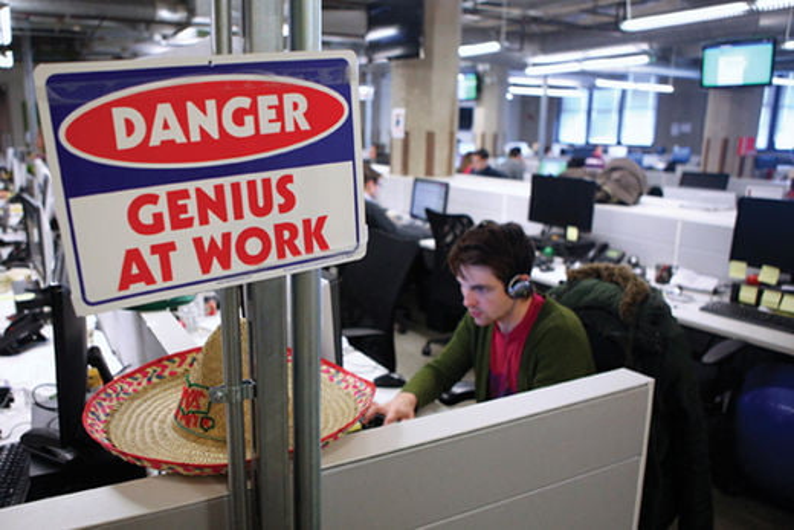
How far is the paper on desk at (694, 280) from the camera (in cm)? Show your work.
Edge pixels: (673, 275), (717, 288)
Physical size ≈ 26.4 cm
Size in the image = √((717 - 673)² + (288 - 275)²) = 46 px
Focal length ≈ 640 px
Depth = focal length · physical size / size in the image = 640 · 26.4 / 46 = 367.3 cm
